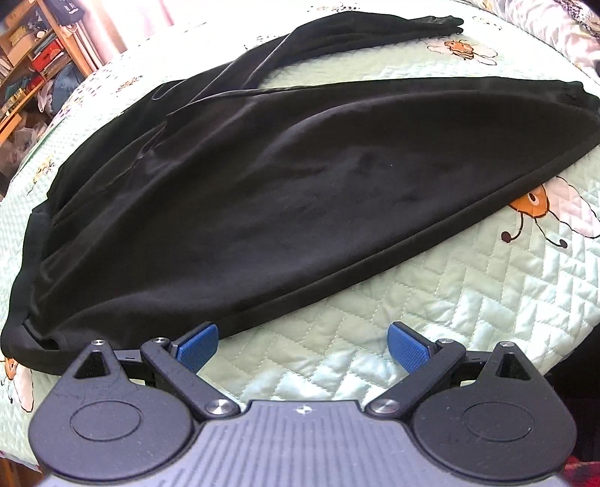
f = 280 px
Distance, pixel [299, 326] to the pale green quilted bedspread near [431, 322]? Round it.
3 inches.
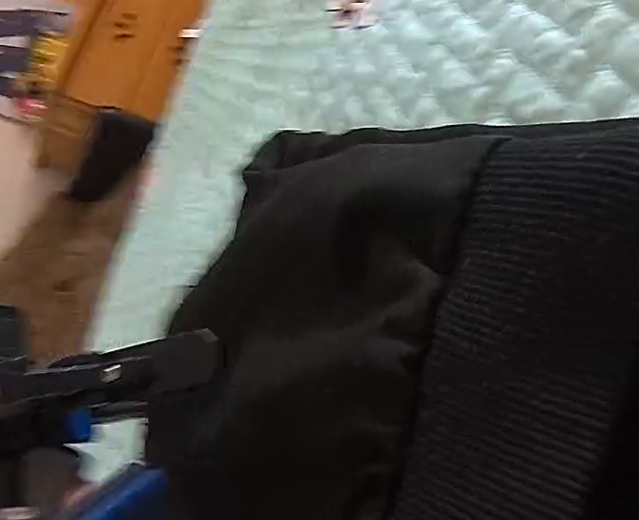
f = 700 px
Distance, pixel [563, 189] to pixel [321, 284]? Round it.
3 inches.
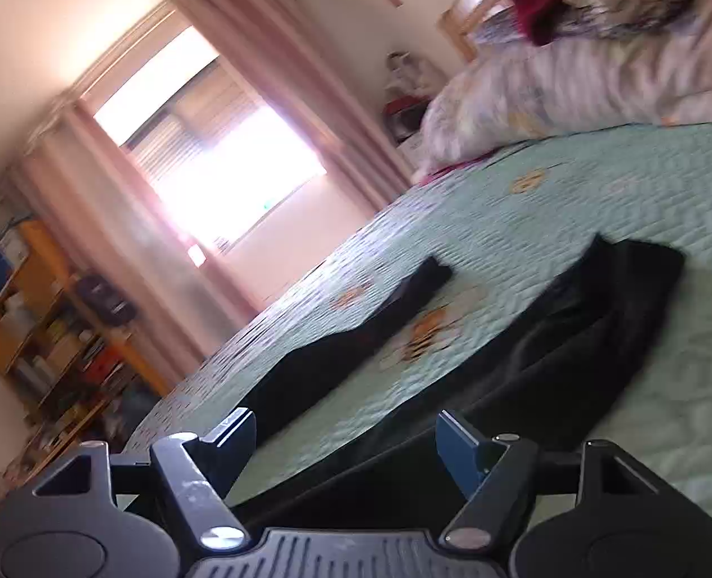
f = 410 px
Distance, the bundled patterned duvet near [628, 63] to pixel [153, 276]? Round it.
101 inches.
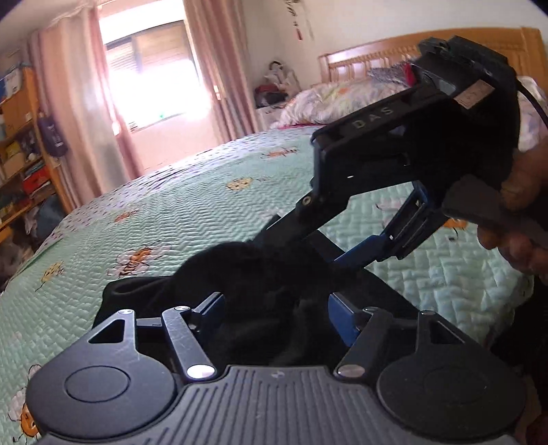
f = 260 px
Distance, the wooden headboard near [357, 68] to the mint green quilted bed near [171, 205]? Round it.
65 inches.
